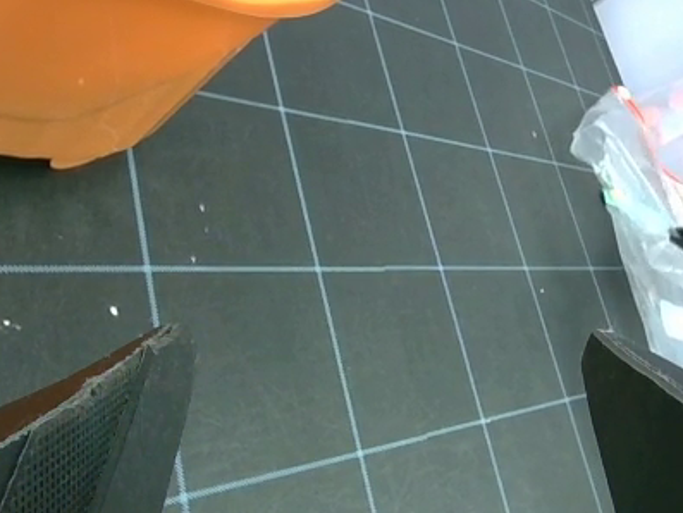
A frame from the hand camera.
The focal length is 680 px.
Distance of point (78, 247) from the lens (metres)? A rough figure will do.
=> Depth: 0.32 m.
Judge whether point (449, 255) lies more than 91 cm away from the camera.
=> nope
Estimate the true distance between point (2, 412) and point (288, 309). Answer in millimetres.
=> Close to 277 mm.
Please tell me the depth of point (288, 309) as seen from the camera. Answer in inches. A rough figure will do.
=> It's 15 in away.
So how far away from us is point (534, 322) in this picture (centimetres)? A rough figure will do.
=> Roughly 52 cm.
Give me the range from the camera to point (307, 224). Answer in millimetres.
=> It's roughly 409 mm from the lens.
